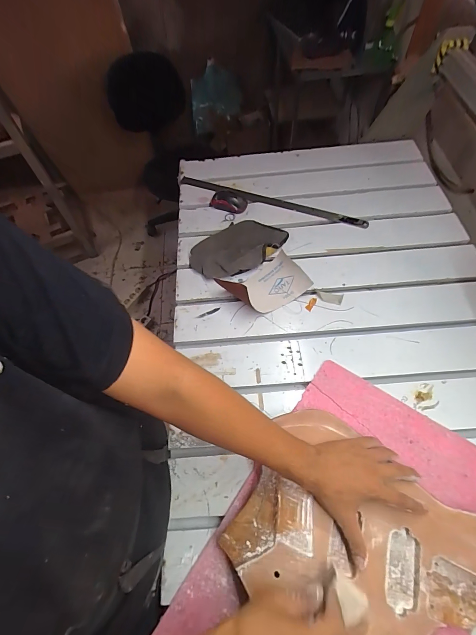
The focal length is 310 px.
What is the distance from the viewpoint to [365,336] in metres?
0.61

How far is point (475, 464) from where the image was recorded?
0.47m

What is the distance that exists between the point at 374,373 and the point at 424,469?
0.17m

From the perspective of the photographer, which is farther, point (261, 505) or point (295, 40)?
point (295, 40)

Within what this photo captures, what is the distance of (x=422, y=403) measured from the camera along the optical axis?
54.2 centimetres

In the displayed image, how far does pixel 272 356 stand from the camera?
1.977 ft

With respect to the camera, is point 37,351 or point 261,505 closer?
point 37,351

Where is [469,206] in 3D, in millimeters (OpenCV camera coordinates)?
(699, -335, 930)

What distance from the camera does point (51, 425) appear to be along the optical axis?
0.24 meters

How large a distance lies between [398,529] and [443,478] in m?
0.13

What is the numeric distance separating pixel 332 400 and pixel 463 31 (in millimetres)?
877

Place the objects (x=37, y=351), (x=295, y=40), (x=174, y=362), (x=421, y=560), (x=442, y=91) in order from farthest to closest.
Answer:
(x=295, y=40) → (x=442, y=91) → (x=421, y=560) → (x=174, y=362) → (x=37, y=351)

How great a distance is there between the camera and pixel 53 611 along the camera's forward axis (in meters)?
0.24

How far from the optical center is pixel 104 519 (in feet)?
0.97

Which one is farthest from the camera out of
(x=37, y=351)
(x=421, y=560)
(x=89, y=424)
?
(x=421, y=560)

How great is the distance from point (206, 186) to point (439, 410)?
768mm

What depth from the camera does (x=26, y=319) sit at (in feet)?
0.73

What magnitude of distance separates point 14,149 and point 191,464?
161.8 cm

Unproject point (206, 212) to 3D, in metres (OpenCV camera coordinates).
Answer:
(-0.084, -0.276, 0.814)

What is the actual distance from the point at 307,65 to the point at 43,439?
1.44 meters

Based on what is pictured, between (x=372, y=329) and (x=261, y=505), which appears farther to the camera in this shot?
(x=372, y=329)

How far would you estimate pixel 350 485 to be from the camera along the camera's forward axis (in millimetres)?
406

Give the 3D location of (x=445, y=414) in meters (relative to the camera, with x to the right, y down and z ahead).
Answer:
(0.364, 0.170, 0.531)
